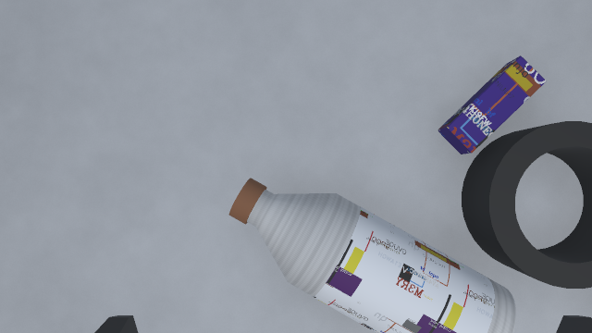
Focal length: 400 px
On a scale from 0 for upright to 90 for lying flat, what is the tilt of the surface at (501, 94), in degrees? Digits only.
90
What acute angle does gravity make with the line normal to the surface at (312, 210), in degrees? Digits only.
47
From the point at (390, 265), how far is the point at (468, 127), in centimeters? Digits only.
12.0
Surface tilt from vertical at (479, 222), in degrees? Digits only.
0
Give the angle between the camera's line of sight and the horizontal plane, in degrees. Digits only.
88
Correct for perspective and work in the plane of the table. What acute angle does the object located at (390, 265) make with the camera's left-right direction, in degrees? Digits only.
29
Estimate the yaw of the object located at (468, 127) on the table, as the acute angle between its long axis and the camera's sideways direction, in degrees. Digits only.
44
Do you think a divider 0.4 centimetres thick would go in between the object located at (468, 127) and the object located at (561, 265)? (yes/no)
yes
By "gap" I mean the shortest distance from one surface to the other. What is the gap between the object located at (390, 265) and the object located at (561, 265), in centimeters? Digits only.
1.5
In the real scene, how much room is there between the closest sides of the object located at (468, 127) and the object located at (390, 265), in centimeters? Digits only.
7.4
